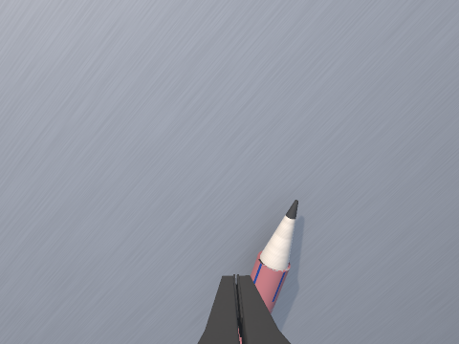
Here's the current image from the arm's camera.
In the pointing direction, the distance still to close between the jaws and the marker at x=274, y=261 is 4 cm.
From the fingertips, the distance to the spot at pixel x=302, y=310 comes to 11 cm.
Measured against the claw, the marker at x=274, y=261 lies right.
